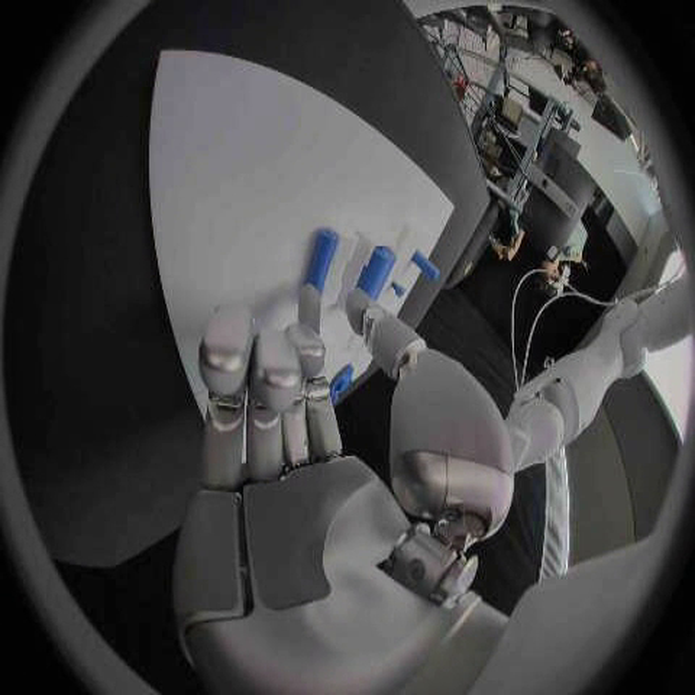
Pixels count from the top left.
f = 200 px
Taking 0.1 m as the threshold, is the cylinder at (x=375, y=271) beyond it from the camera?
yes
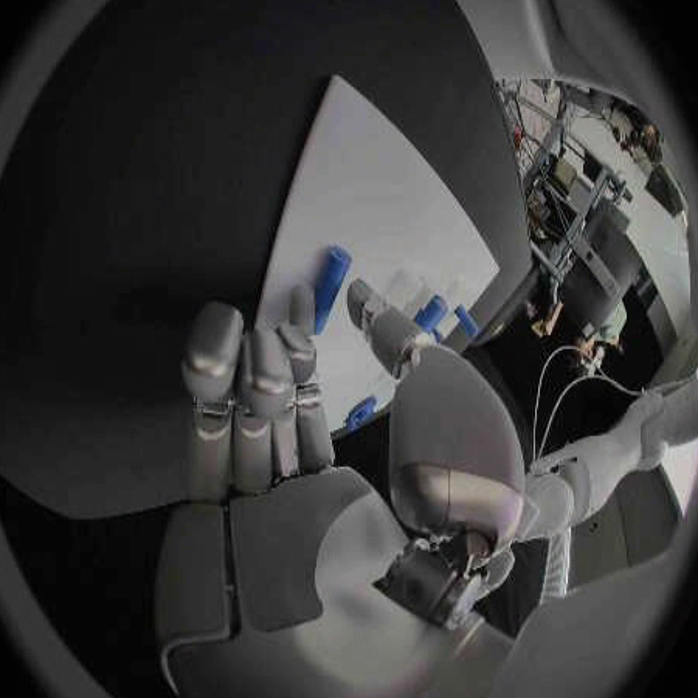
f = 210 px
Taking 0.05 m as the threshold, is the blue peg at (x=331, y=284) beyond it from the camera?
yes
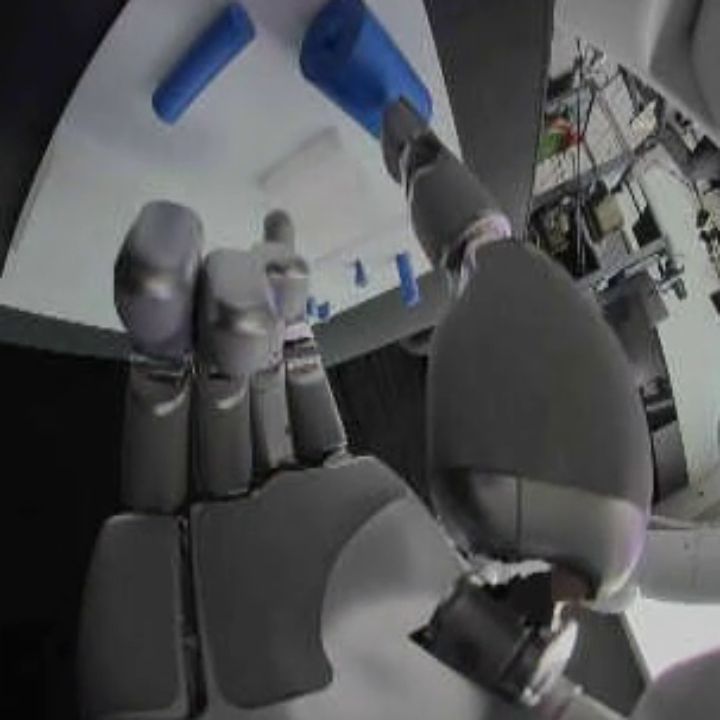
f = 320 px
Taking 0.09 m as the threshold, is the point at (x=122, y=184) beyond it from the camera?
yes
